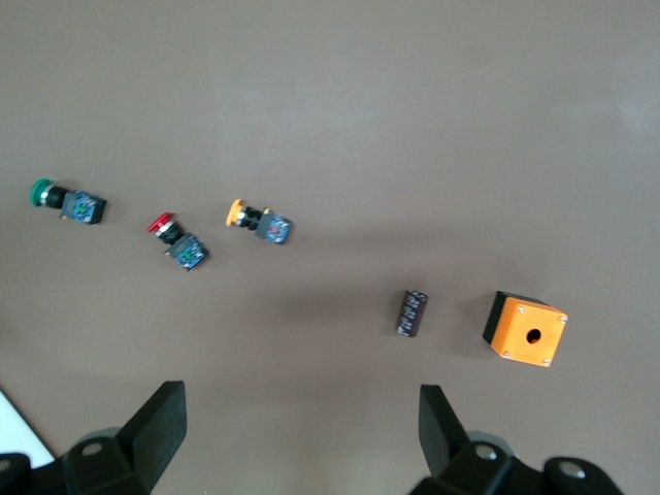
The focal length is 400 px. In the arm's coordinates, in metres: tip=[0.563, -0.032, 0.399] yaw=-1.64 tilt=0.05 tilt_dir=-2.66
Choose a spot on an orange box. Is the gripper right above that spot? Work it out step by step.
Orange box: pixel (523, 330)
Going straight down, the gripper lands at: (314, 246)
Offset right in the picture ≈ 0.273 m
Offset up in the picture ≈ -0.107 m
Picture right, in the arm's axes = (cos(yaw), sin(yaw)) = (cos(-1.64), sin(-1.64)) = (-0.069, -0.998)
Picture up, in the arm's axes = (-sin(yaw), cos(yaw)) = (0.998, -0.069)
Move = offset right × picture right + offset up × picture up = 0.273 × (-0.069, -0.998) + (-0.107) × (0.998, -0.069) = (-0.126, -0.265) m
Target = tip + move = (0.563, -0.032) + (-0.126, -0.265) = (0.437, -0.297) m
Distance to move = √((-0.126)² + (-0.265)²) = 0.293 m
Lined up (within 0.02 m)? 0.293 ≥ 0.02, so no
